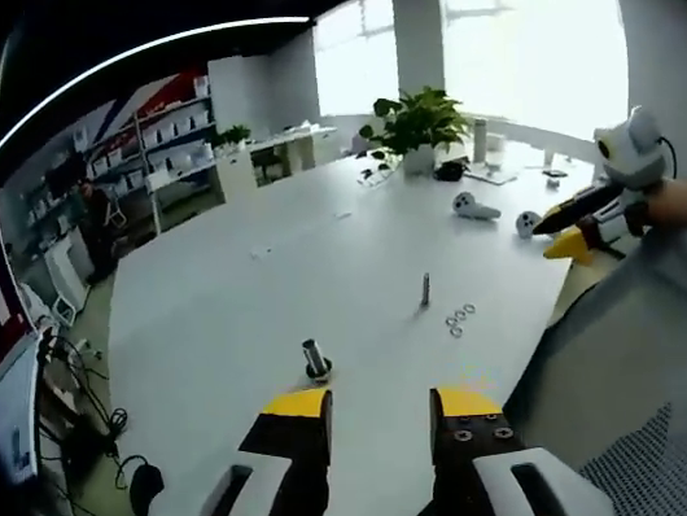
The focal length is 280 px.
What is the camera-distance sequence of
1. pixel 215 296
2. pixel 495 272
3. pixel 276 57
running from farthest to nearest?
pixel 276 57 → pixel 215 296 → pixel 495 272

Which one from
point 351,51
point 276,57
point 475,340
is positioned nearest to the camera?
point 475,340

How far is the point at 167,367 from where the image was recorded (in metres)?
0.383

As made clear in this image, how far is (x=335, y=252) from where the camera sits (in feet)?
1.988

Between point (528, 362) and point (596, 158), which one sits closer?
point (528, 362)

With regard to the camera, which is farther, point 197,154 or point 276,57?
point 276,57

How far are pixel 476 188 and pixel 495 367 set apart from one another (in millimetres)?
715

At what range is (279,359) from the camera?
0.377 meters

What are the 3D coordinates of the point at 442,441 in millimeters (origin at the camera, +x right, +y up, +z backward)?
(26, -52, -61)

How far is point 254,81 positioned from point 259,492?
6.166 m

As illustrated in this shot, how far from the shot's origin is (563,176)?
36.31 inches

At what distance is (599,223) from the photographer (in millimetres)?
174

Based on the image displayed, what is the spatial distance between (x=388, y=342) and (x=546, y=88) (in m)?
2.525

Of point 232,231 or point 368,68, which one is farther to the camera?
point 368,68

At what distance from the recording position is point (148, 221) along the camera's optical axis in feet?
13.151

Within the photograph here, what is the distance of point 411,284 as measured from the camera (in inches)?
18.59

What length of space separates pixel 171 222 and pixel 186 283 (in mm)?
3926

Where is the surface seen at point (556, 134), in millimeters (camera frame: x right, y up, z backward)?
(1761, 1098, -1635)

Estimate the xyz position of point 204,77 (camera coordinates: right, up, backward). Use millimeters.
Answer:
(-2839, 3494, -3990)

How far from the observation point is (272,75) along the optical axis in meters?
4.761

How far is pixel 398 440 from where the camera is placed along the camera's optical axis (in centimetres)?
25.0

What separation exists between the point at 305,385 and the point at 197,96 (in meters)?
5.709

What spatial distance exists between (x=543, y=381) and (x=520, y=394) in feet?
0.124
